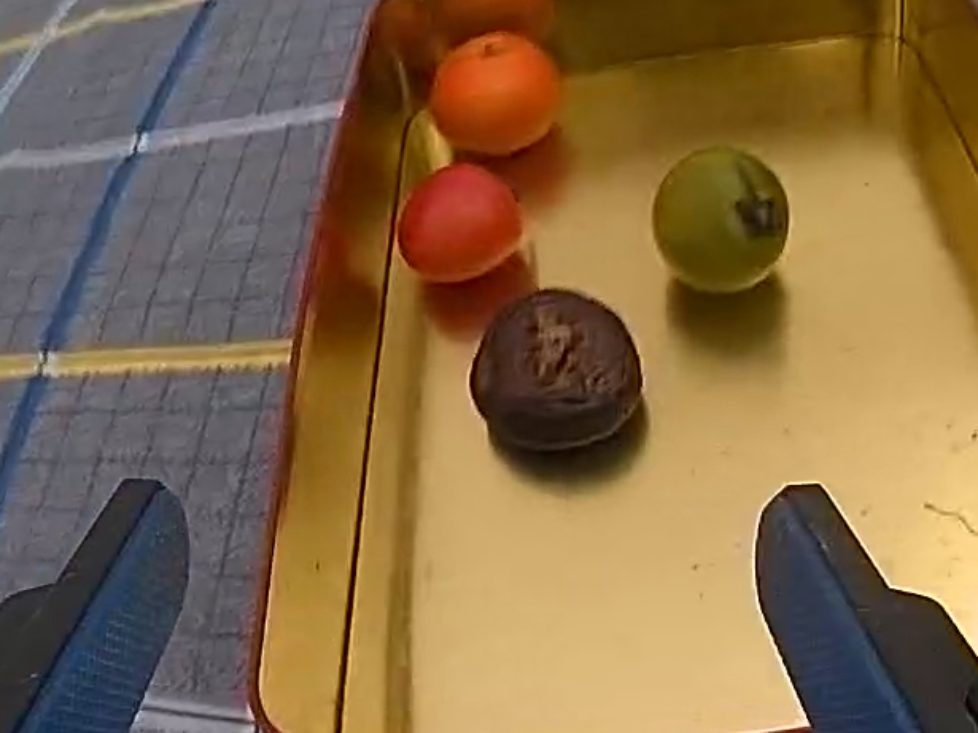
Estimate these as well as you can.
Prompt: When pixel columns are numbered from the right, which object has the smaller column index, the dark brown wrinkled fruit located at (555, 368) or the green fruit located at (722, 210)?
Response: the green fruit

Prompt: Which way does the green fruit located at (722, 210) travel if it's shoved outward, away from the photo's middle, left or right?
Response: right

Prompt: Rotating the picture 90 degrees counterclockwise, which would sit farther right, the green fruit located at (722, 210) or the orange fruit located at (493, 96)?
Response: the green fruit

